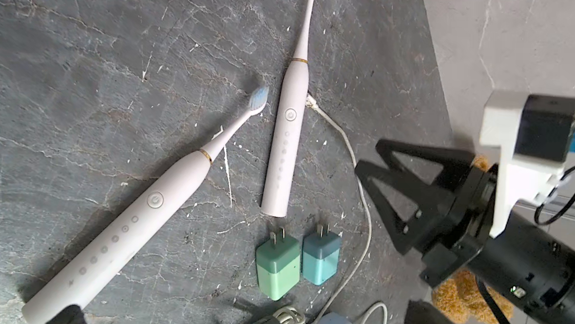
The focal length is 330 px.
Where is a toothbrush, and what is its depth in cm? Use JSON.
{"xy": [85, 276], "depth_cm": 18.8}
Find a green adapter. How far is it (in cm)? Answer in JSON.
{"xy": [280, 252], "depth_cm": 31.2}
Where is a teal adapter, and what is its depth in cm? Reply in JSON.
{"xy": [322, 244], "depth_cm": 36.4}
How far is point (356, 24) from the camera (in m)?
0.382
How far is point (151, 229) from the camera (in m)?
0.211
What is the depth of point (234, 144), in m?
0.280
